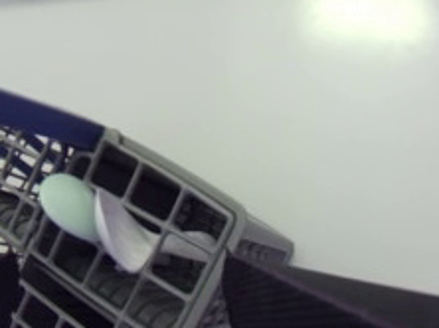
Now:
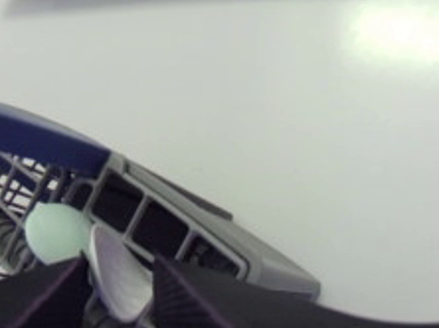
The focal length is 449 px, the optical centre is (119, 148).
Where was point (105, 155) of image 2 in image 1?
[101, 129]
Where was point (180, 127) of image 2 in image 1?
[155, 108]
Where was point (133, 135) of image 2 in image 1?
[112, 117]
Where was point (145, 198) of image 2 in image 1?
[140, 165]
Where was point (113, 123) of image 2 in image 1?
[93, 105]
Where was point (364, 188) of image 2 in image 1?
[328, 156]
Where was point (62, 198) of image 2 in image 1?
[64, 170]
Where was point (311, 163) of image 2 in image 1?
[278, 135]
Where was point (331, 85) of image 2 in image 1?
[293, 65]
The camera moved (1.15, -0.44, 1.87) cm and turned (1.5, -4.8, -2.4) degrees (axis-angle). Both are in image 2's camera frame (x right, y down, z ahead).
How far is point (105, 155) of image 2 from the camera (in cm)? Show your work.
In image 1: (101, 129)
Lens distortion: small
Without the rotation = (101, 129) rotated by (-1.5, 4.8, 2.4) degrees = (139, 141)
Parallax in x = 139 - 105 = 34 px
Pixels from centre = 139 - 119 = 20 px
Depth = (focal length * move right - pixels from centre * move ahead) / parallax = (449 * 1.15 - 20 * 1.87) / 34 = (516.35 - 37.4) / 34 = 478.95 / 34 = 14.1 cm
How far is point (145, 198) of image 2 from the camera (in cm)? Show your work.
In image 1: (140, 165)
Lens distortion: small
Without the rotation = (140, 165) rotated by (-1.5, 4.8, 2.4) degrees = (177, 179)
Parallax in x = 177 - 145 = 32 px
Pixels from centre = 177 - 119 = 58 px
Depth = (focal length * move right - pixels from centre * move ahead) / parallax = (449 * 1.15 - 58 * 1.87) / 32 = (516.35 - 108.46) / 32 = 407.89 / 32 = 12.7 cm
